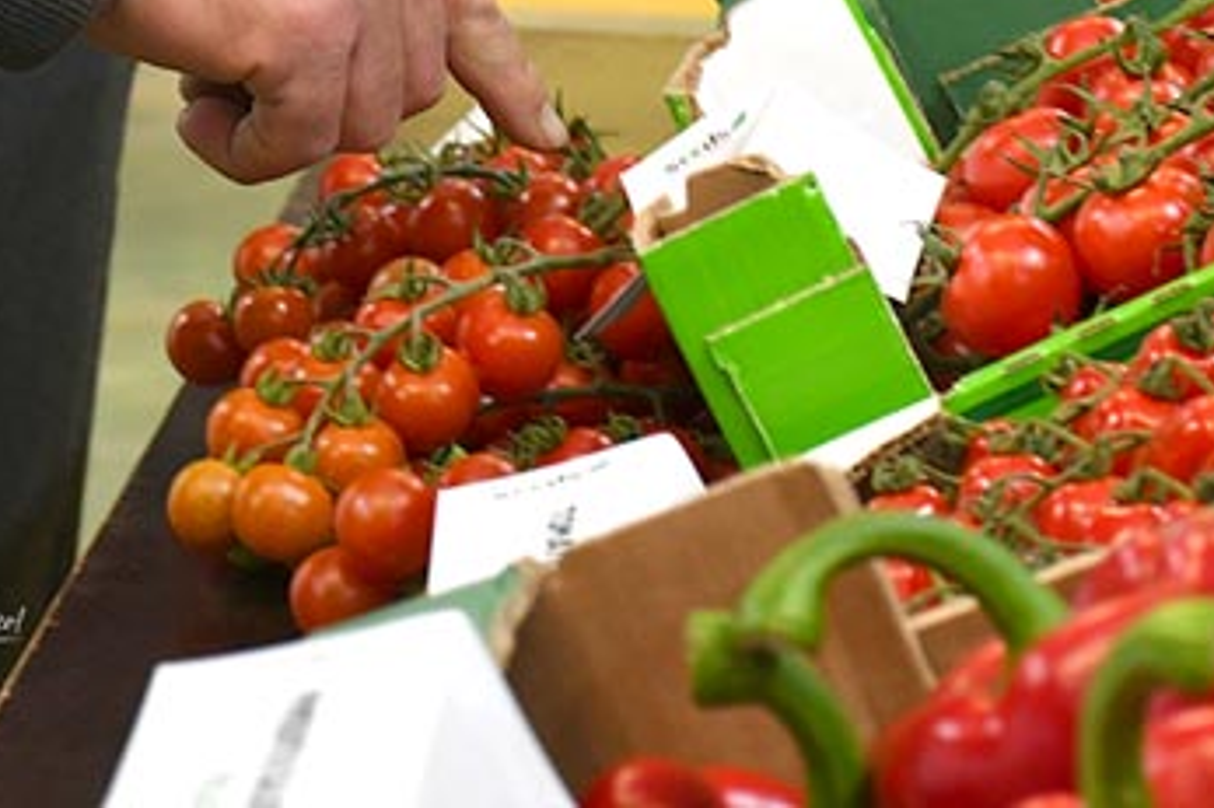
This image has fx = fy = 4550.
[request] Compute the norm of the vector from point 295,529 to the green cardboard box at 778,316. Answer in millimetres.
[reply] 147 millimetres.
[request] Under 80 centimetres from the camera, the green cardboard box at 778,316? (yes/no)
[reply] No.
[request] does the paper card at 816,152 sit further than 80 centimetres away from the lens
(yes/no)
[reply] Yes.
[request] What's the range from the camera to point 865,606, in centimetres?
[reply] 89.9 centimetres.
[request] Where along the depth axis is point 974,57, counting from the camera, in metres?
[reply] 1.363 metres.
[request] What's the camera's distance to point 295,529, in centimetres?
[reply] 120.8 centimetres.
